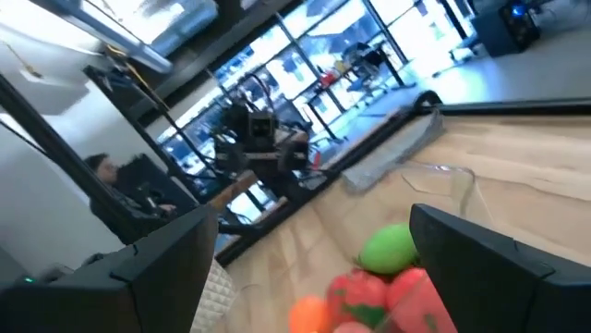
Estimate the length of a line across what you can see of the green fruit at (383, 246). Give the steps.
Real size ≈ 5.0 cm
Endpoints: (379, 230), (392, 273)
Size in the image = √((392 - 379)² + (273 - 230)²) = 45 px
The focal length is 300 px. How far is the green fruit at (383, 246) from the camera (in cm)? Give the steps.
Distance from the camera = focal length × real size / size in the image = 300 × 5.0 / 45 = 33.3 cm
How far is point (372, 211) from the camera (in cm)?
51.9
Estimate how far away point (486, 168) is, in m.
0.414
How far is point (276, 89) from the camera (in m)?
3.672
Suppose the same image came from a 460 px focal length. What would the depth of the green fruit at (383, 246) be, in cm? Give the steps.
Distance from the camera = focal length × real size / size in the image = 460 × 5.0 / 45 = 51.1 cm
